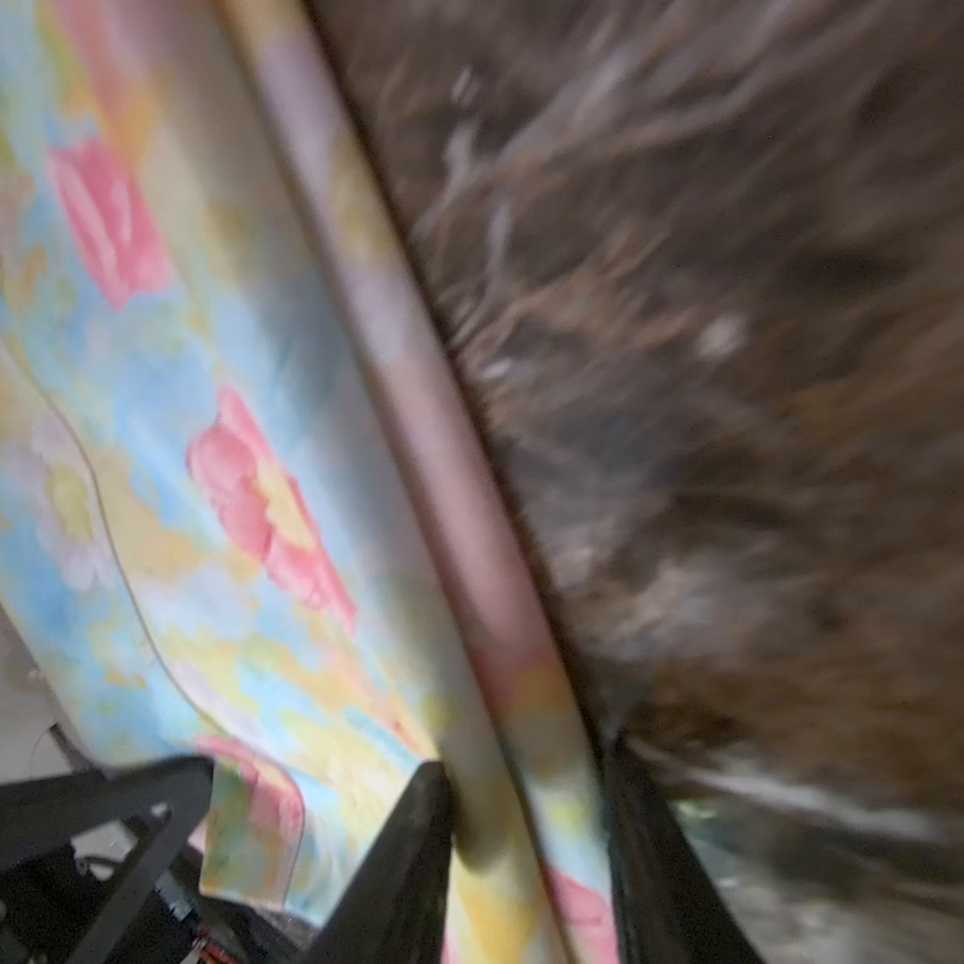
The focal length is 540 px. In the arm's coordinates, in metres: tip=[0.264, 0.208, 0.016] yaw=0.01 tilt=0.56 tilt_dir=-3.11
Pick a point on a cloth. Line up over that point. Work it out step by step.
Cloth: at (42, 212)
Going straight down, the gripper lands at: (530, 788)
Offset right in the image ≈ -0.109 m
Offset up in the image ≈ 0.083 m
Image right, in the arm's axes = (cos(yaw), sin(yaw)) = (cos(0.01), sin(0.01)) = (1.000, 0.010)
Image up, in the arm's axes = (-sin(yaw), cos(yaw)) = (-0.010, 1.000)
Move = offset right * image right + offset up * image up = -0.109 * (1.000, 0.010) + 0.083 * (-0.010, 1.000) = (-0.110, 0.082) m
Target = tip + move = (0.264, 0.208) + (-0.110, 0.082) = (0.154, 0.290) m
Distance to move = sqrt((-0.110)^2 + 0.082^2) = 0.137 m
Lined up already (within 0.02 m)? 0.137 >= 0.02, so no
